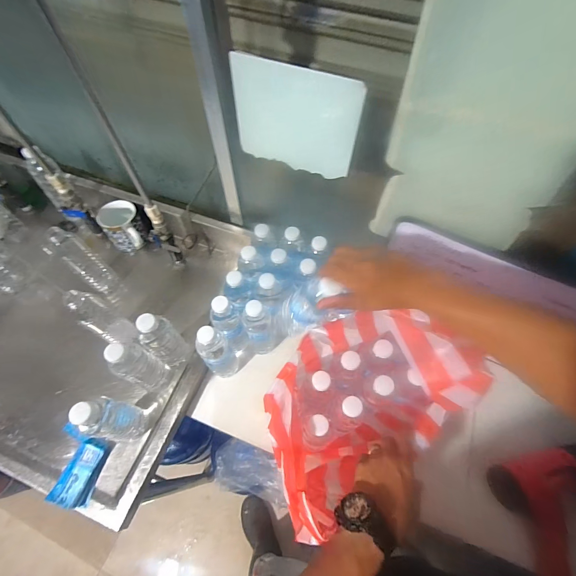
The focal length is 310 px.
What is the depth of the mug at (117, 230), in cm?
80.1
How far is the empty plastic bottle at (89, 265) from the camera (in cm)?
72.2
